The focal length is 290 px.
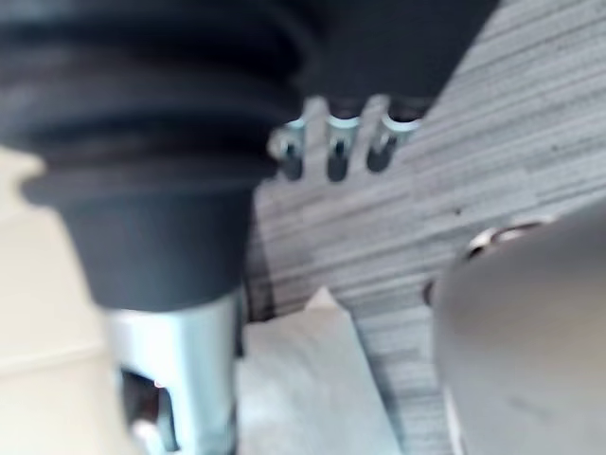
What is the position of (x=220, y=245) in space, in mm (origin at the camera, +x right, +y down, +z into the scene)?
(-12, 1, 47)

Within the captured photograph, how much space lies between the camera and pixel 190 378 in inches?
2.00

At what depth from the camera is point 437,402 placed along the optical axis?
49.5 cm

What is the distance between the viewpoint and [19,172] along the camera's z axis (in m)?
0.362

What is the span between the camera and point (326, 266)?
59.2 cm

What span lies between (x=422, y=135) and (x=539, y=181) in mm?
205

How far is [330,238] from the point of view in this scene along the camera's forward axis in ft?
1.949

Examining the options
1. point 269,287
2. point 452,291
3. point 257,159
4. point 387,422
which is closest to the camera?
point 257,159

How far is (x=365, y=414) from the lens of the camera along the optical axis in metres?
0.432

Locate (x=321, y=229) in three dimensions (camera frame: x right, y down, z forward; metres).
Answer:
(0.055, -0.020, 0.604)

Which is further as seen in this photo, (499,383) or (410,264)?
(410,264)

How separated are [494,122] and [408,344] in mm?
423

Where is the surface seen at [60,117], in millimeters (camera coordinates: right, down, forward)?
(-29, -15, 35)

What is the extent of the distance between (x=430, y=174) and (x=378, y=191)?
97mm

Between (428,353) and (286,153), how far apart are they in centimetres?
51.7

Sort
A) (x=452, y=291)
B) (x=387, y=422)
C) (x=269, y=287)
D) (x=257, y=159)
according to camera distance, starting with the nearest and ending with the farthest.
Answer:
(x=257, y=159) < (x=452, y=291) < (x=387, y=422) < (x=269, y=287)

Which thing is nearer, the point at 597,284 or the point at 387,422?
the point at 597,284

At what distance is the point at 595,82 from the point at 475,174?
0.760 ft

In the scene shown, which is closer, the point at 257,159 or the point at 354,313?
the point at 257,159

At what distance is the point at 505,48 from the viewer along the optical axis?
0.509 m

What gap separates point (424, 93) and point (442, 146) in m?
0.535

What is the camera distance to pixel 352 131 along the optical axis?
136mm

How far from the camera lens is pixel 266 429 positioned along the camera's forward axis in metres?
0.314
